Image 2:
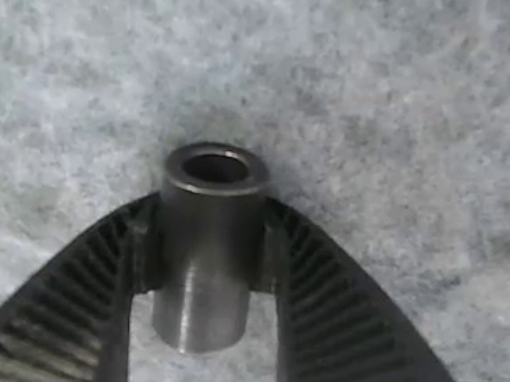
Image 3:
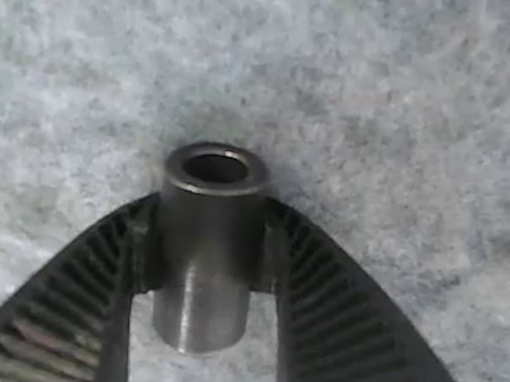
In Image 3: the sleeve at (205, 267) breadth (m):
0.019
